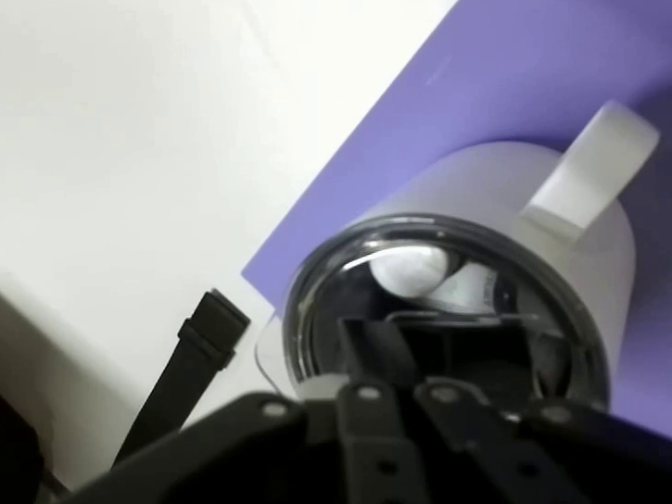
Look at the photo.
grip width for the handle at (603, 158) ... 1.5 centimetres
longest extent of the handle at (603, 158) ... 3.5 centimetres
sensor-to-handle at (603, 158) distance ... 15.7 centimetres
